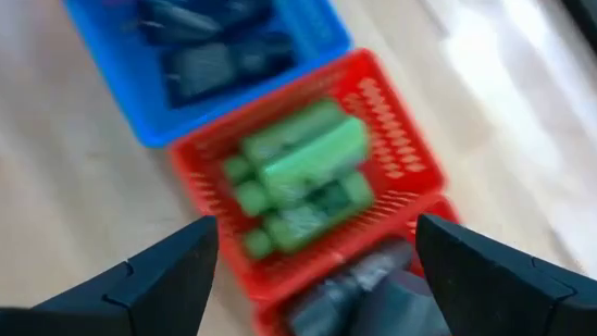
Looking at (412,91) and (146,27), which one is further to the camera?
(412,91)

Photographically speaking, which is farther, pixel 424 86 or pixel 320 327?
pixel 424 86

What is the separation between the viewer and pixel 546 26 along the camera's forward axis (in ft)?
1.151

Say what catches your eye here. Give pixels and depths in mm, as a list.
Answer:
- green bottles (299, 176): 233 mm

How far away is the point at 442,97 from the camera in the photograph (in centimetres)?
31.9

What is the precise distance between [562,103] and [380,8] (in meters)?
0.200

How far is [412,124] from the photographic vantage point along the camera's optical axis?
0.805ft

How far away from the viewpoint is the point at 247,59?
0.263 m

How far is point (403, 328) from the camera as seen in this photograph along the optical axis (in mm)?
207

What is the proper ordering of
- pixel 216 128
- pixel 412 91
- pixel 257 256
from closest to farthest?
pixel 216 128 → pixel 257 256 → pixel 412 91

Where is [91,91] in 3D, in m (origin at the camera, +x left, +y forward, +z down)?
(0.156, 0.263, -0.057)

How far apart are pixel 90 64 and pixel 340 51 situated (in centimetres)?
18.8

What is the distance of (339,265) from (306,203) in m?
0.050

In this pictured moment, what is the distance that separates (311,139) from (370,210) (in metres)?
0.070

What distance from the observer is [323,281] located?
0.804 ft

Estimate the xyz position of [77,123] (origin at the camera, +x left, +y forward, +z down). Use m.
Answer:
(0.164, 0.258, -0.033)

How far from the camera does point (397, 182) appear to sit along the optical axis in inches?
11.12

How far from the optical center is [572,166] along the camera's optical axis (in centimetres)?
33.5
